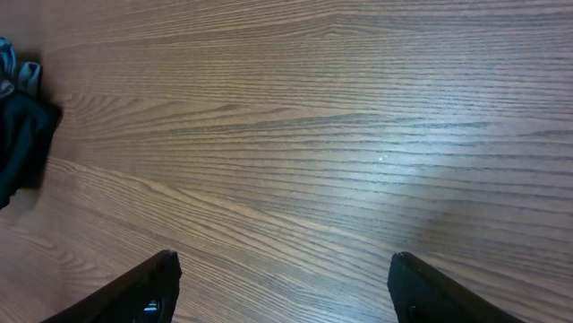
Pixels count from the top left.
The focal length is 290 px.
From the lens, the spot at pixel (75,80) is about 52 cm away.
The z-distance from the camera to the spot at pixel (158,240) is 42 cm.
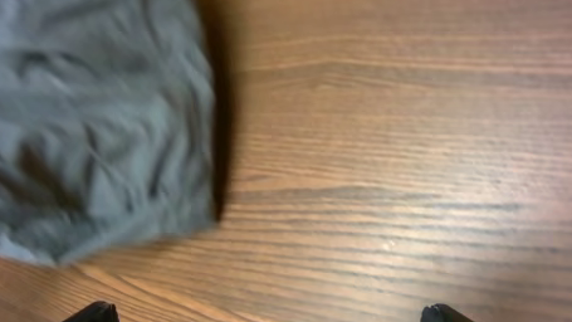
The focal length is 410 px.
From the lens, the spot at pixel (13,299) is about 47 cm away.
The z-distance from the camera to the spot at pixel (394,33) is 33 cm.
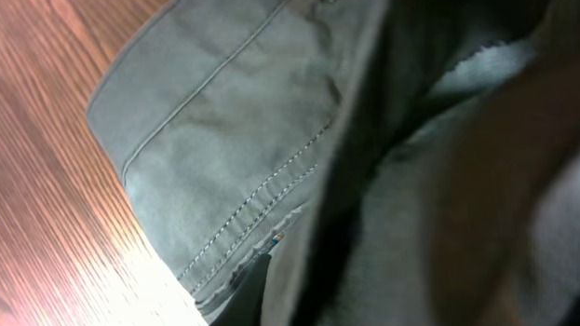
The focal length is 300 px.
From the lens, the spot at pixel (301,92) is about 16 cm away.
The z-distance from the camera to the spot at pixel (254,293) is 7 cm.
